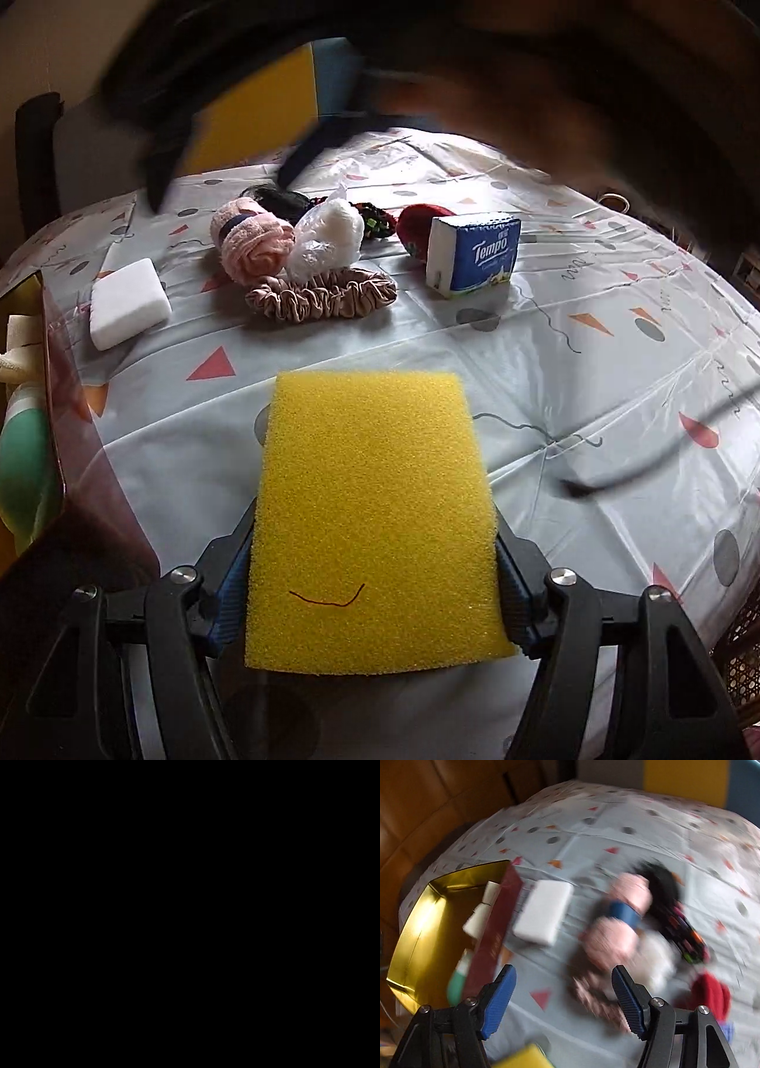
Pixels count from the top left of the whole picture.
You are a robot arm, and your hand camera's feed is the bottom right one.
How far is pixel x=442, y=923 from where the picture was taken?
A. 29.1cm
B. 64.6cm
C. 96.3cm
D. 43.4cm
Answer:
A
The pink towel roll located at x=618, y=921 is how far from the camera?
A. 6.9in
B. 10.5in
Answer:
A
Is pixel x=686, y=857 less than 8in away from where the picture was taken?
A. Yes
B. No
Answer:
B
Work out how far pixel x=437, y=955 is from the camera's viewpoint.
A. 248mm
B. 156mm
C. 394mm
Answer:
A
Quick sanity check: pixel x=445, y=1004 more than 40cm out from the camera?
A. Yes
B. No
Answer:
B
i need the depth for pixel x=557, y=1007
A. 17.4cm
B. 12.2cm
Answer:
A
